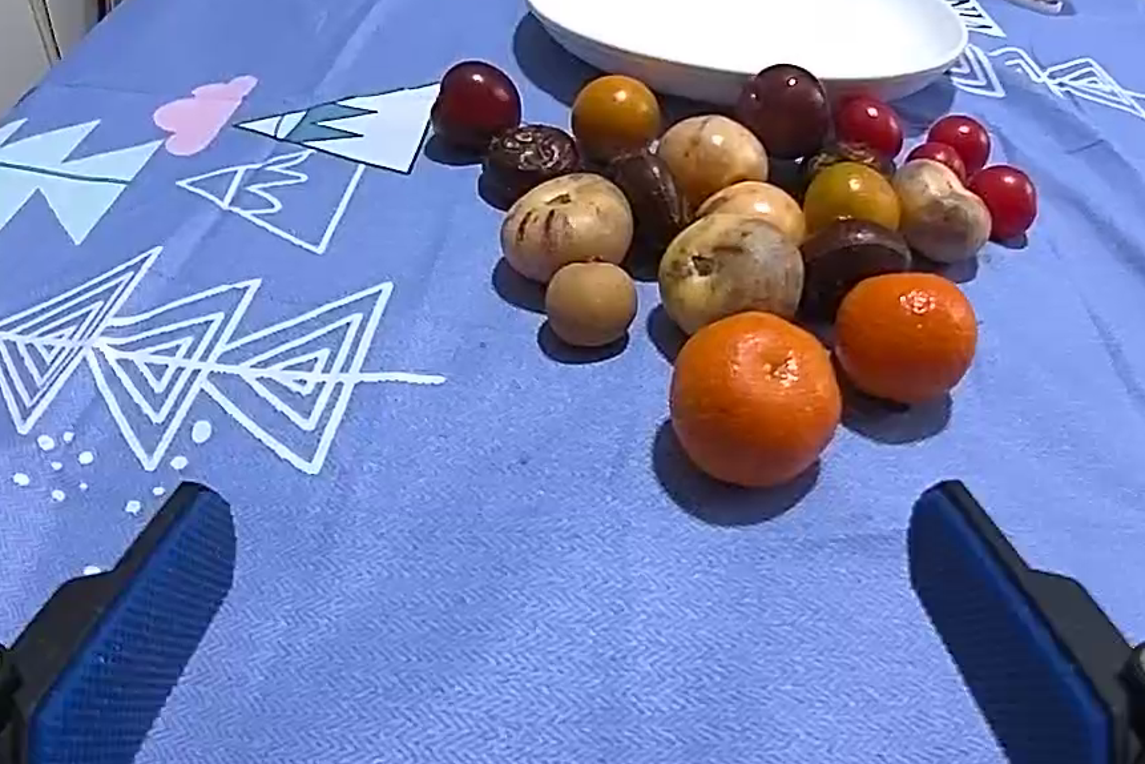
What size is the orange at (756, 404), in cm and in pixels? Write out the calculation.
Physical span ≈ 4.7 cm
Opposite edges: (756, 312), (756, 486)
Span in pixels = 486 − 312 = 174 px
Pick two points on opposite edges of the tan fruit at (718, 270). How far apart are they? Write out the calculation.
Physical span ≈ 4.6 cm
Opposite edges: (658, 280), (800, 258)
Span in pixels = √((800 − 658)² + (280 − 258)²) = 144 px
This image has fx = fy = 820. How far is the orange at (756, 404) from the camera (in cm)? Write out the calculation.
Depth = focal length × physical span ÷ span in pixels = 820 × 4.7 ÷ 174 = 22.1 cm
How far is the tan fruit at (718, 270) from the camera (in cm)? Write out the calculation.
Depth = focal length × physical span ÷ span in pixels = 820 × 4.6 ÷ 144 = 26.2 cm
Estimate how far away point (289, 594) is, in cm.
19.2
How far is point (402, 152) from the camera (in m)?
0.371
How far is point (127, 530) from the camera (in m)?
0.205
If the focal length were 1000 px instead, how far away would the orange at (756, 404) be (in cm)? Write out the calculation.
Depth = focal length × physical span ÷ span in pixels = 1000 × 4.7 ÷ 174 = 27.0 cm
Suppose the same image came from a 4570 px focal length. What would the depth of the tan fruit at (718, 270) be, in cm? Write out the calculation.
Depth = focal length × physical span ÷ span in pixels = 4570 × 4.6 ÷ 144 = 146.0 cm
